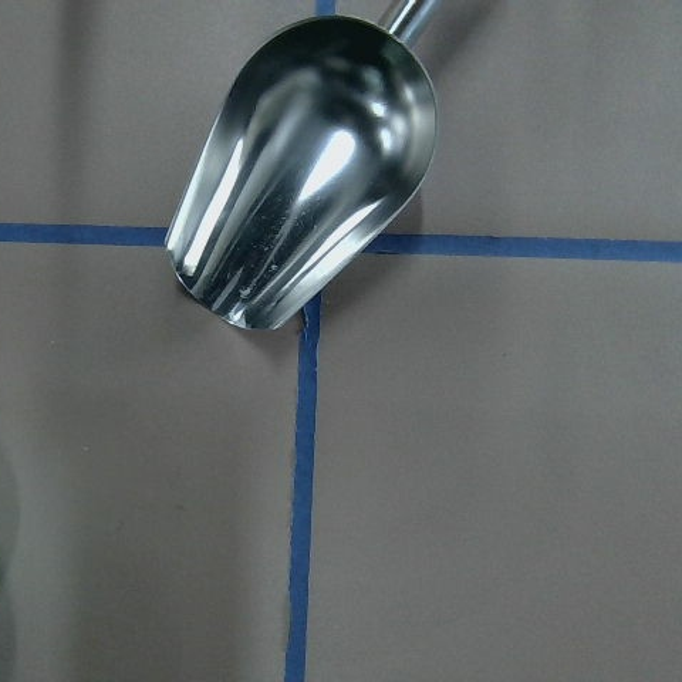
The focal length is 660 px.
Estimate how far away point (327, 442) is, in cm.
33.0
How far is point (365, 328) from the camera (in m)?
0.329
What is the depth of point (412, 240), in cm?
32.8
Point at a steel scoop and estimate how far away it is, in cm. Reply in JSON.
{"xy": [301, 171], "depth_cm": 31.1}
